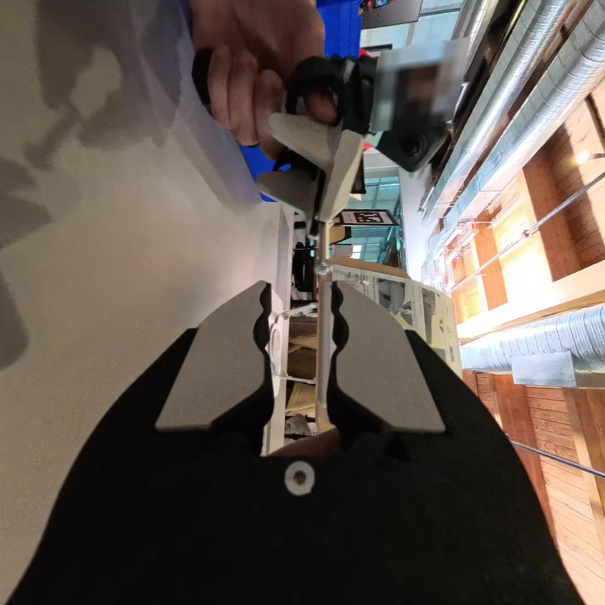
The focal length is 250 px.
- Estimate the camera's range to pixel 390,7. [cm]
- About 290.9 centimeters
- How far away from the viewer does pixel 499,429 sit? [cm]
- About 6.2 centimeters
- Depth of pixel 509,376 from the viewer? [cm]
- About 360.7 centimeters
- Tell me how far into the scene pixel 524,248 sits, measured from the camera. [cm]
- About 348.5 centimeters
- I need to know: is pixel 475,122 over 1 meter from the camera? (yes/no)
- Yes
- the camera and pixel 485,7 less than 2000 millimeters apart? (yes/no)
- No
